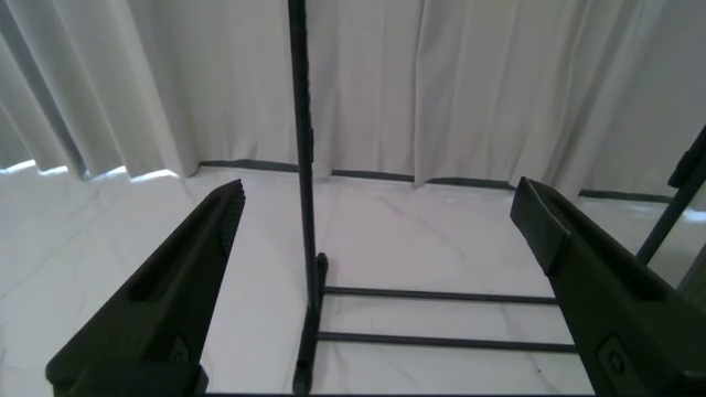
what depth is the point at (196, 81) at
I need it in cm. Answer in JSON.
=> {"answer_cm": 129.8}
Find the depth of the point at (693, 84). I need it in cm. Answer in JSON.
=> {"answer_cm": 113.5}
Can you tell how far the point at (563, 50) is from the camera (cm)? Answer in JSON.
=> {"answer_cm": 111.8}
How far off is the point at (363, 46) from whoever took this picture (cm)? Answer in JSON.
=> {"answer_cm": 119.9}
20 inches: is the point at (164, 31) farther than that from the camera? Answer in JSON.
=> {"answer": true}
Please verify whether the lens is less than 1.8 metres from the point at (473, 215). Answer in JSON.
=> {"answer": true}
